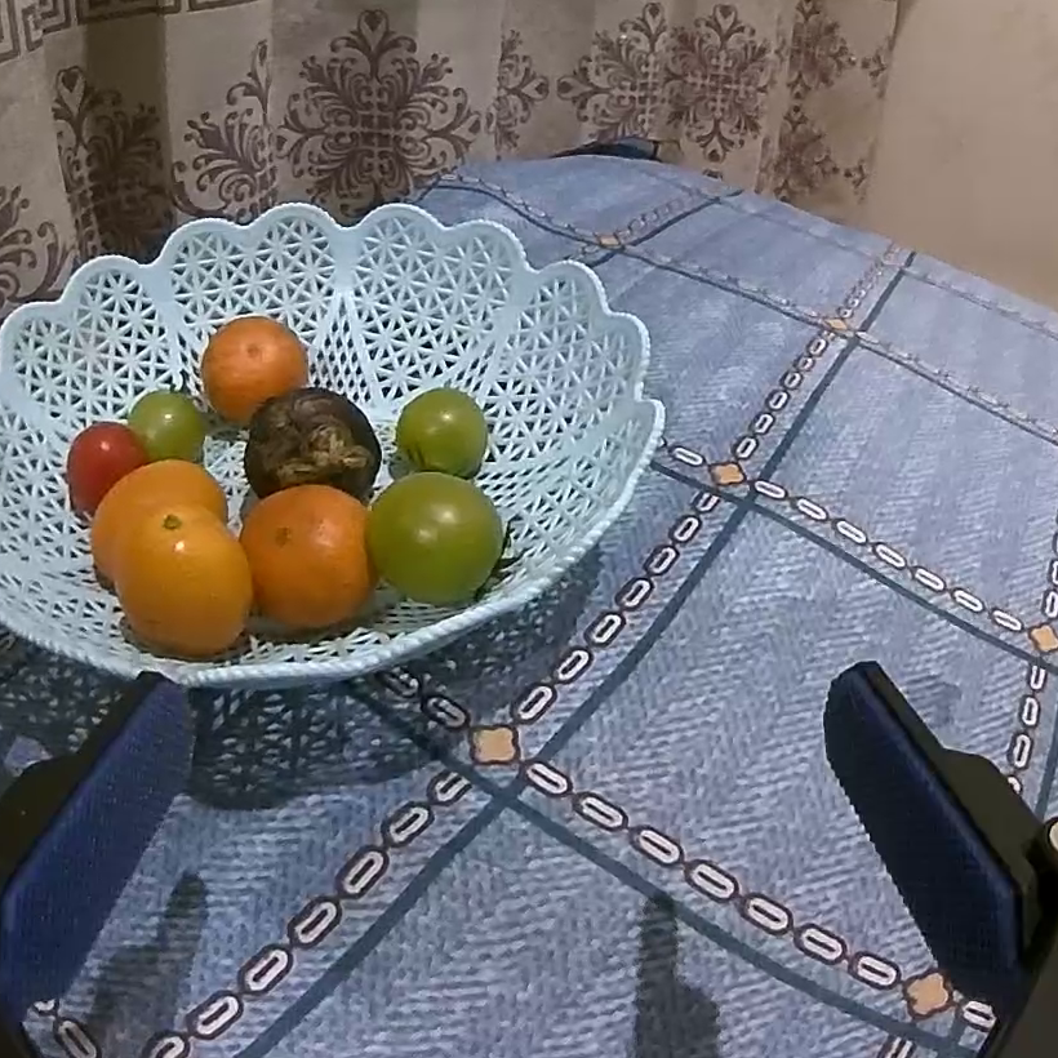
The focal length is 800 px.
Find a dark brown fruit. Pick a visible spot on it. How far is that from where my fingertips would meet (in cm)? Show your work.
Where the fingertips would meet: pixel (514, 668), depth ≈ 12.9 cm
Dark brown fruit: pixel (303, 432), depth ≈ 22.3 cm
Forward = object depth − fingertip depth = 22.3 − 12.9 = 9.4 cm
Right of the fingertips ≈ -6.0 cm
Down from the fingertips ≈ -4.1 cm
Distance = √(forward² + right² + down²) = √(9.4² + (-6.0)² + (-4.1)²) = 11.9 cm
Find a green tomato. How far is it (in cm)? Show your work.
Location: (432, 532)
Opposite edges: (367, 521), (500, 554)
Size in the image = √((500 − 367)² + (554 − 521)²) = 137 px
Real size ≈ 3.4 cm
Distance = focal length × real size ÷ size in the image = 800 × 3.4 ÷ 137 = 19.9 cm
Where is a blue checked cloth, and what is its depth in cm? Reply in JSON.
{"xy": [518, 951], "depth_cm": 14.5}
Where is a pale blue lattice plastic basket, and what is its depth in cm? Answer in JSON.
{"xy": [396, 305], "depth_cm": 29.7}
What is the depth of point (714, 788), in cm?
17.7
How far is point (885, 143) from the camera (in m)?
0.942
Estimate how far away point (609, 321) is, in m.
0.245
